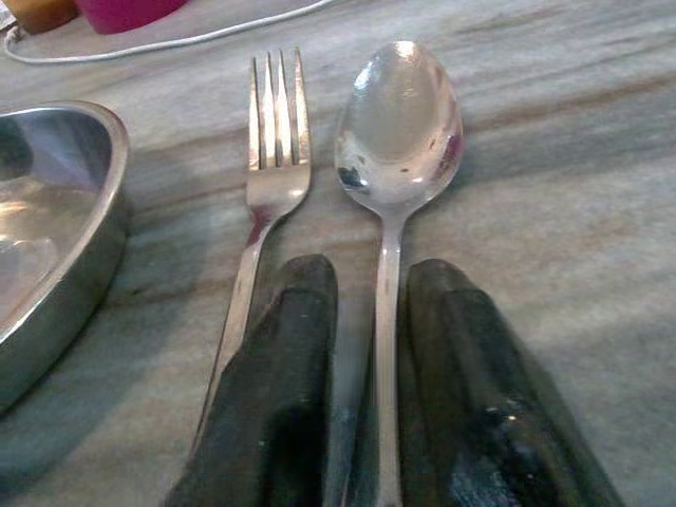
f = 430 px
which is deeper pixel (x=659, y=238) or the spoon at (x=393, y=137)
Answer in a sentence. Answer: Between pixel (x=659, y=238) and the spoon at (x=393, y=137), the greater distance from the camera belongs to the spoon at (x=393, y=137).
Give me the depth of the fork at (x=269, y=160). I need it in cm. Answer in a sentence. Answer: In camera coordinates, the fork at (x=269, y=160) has a depth of 14.1 cm.
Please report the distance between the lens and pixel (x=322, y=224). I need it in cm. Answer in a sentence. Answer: The camera sees pixel (x=322, y=224) at a depth of 12.1 cm.
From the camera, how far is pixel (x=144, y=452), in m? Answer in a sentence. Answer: Pixel (x=144, y=452) has a depth from the camera of 0.088 m.
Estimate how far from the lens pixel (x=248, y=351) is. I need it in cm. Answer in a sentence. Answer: From the viewpoint of this photo, pixel (x=248, y=351) is 7.0 cm away.
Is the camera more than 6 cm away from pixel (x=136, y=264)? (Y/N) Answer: Y
